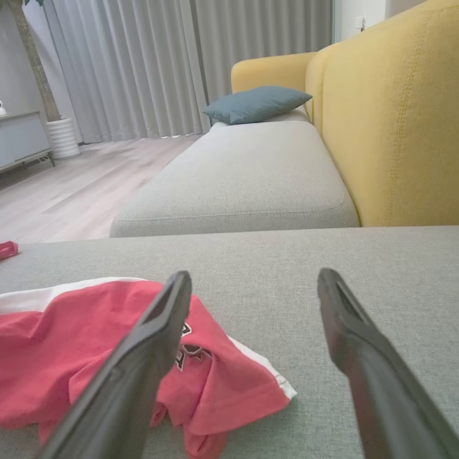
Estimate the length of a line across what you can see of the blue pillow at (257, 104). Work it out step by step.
Physical size ≈ 52.4 cm
Edges: (211, 117), (303, 92)
Size in the image = √((303 − 211)² + (117 − 92)²) = 95 px
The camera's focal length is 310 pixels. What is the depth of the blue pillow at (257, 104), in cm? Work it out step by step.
Distance from the camera = focal length × physical size ÷ size in the image = 310 × 52.4 ÷ 95 = 171.0 cm
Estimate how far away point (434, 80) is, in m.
0.45
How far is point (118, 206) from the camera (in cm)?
177.0
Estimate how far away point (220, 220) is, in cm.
65.8
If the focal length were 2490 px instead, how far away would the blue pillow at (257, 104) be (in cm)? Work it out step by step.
Distance from the camera = focal length × physical size ÷ size in the image = 2490 × 52.4 ÷ 95 = 1373.4 cm
